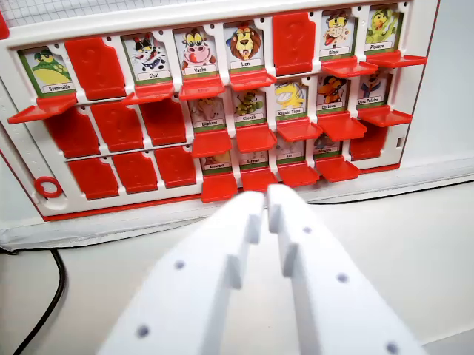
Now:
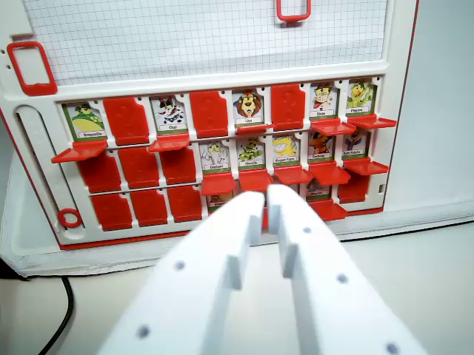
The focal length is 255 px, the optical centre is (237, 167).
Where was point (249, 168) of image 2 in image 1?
[248, 124]
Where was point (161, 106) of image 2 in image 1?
[137, 48]
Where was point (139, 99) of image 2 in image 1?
[108, 39]
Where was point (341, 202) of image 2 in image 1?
[352, 159]
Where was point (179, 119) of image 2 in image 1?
[161, 64]
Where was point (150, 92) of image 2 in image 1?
[121, 30]
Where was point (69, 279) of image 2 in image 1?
[59, 251]
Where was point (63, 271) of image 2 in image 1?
[51, 244]
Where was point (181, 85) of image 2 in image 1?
[159, 18]
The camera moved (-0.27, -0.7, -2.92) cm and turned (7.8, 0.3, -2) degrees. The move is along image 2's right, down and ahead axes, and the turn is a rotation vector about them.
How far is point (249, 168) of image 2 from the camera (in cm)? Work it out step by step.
Same point in image 1: (248, 124)
Lens distortion: small
Without the rotation = (248, 124) rotated by (-7.8, -0.3, 2) degrees = (247, 159)
Parallax in y = 159 − 168 = -9 px, too small to triangulate
Estimated depth ≈ 23.2 cm
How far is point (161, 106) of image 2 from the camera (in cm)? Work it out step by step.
Same point in image 1: (137, 48)
Lens distortion: small
Without the rotation = (137, 48) rotated by (-7.8, -0.3, 2) degrees = (144, 85)
Parallax in y = 85 − 106 = -21 px
Pixels from centre = 85 − 167 = -82 px
Depth = (focal length × move down − pixels from centre × move ahead) / parallax = (255 × (-0.7) − (-82) × (-2.92)) / (-21) = (-178.5 − 239.44) / (-21) = -417.94 / (-21) = 19.9 cm
